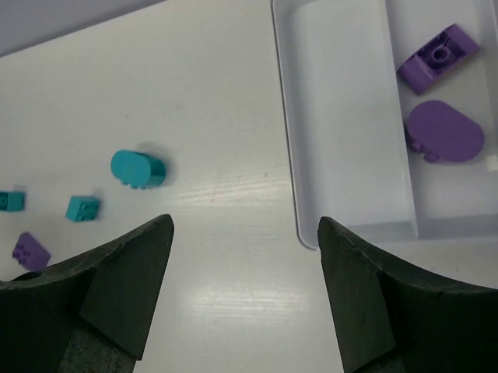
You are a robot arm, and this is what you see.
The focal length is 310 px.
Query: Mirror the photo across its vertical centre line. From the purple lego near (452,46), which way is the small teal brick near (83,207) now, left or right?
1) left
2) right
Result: 2
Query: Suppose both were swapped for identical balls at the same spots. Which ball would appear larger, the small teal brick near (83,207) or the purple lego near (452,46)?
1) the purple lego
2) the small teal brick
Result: 1
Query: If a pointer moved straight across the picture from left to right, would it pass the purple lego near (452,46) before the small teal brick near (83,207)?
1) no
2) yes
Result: 1
